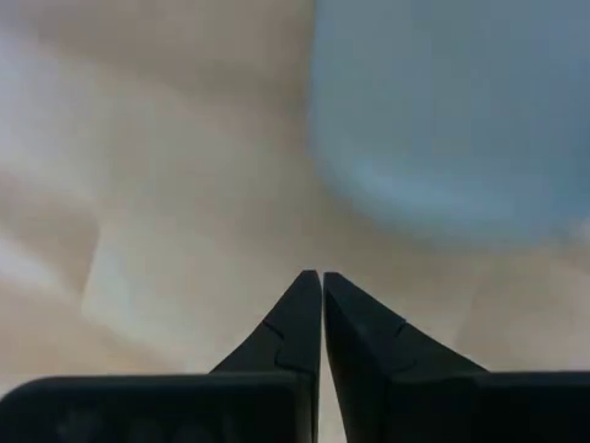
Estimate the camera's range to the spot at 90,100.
14.1 cm

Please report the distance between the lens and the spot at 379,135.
11.9 cm

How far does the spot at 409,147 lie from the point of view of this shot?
11.8 cm

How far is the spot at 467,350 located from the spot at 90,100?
15.3 cm

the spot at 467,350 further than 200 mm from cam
no

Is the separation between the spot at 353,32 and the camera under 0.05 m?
no

